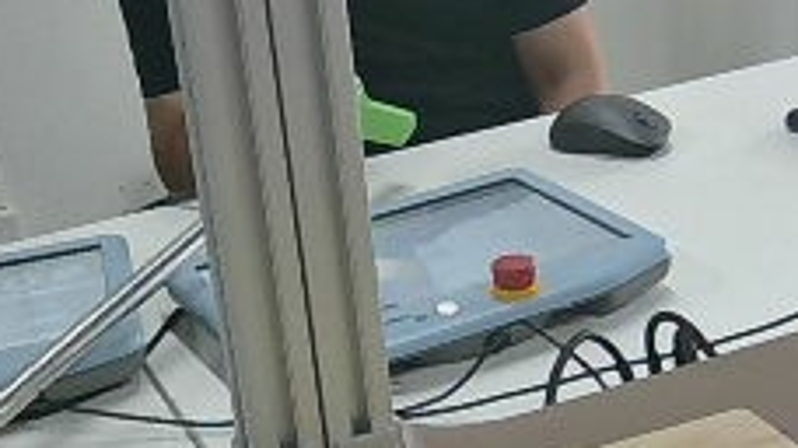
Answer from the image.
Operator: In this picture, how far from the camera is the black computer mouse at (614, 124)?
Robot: 1.350 m
